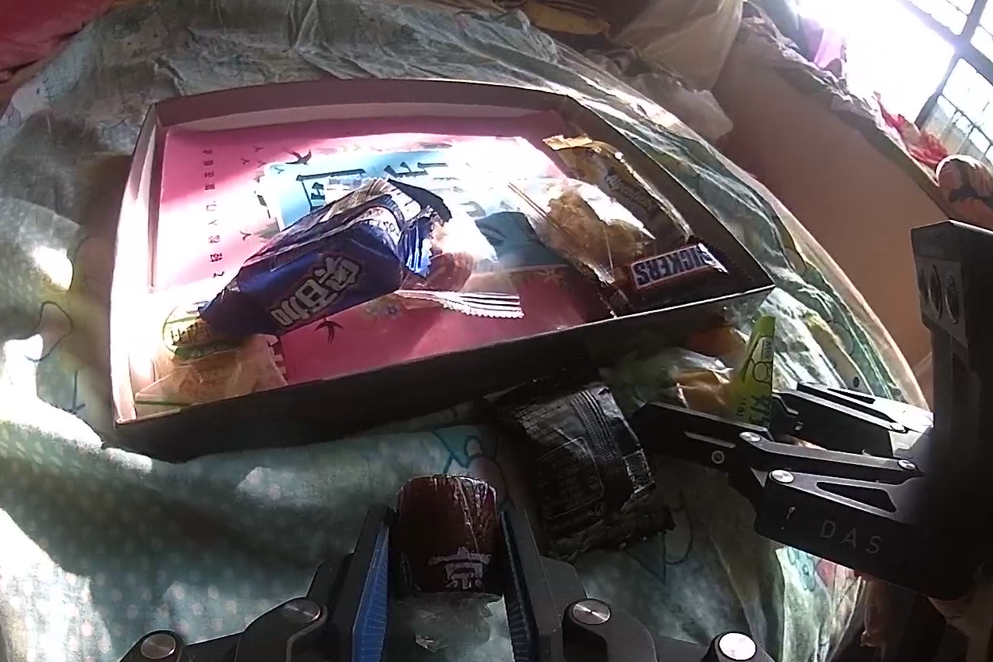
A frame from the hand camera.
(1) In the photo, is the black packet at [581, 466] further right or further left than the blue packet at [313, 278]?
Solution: Right.
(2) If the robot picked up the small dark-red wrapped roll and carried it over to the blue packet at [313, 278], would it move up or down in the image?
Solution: Up.
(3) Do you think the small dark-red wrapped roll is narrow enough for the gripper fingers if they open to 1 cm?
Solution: No.
